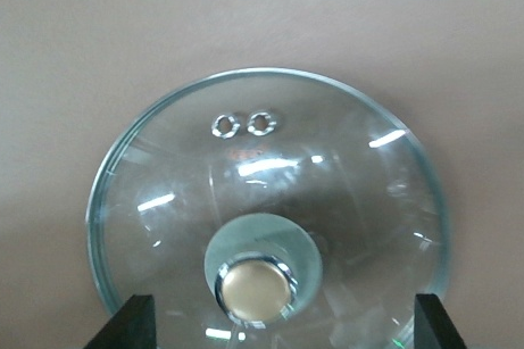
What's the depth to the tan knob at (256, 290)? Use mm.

Estimated at 238 millimetres.

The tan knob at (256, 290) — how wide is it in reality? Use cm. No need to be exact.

Best guess: 4 centimetres.

